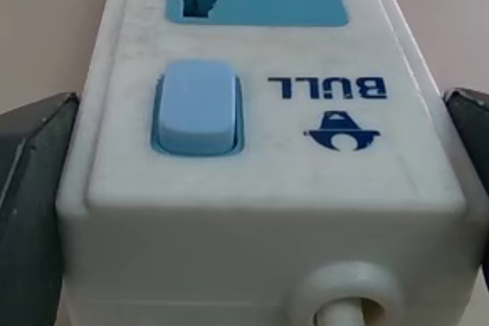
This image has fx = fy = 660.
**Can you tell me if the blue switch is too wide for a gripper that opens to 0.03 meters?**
No.

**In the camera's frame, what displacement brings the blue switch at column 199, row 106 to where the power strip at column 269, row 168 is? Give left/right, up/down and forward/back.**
0.009 meters right, 0.008 meters down and 0.006 meters back.

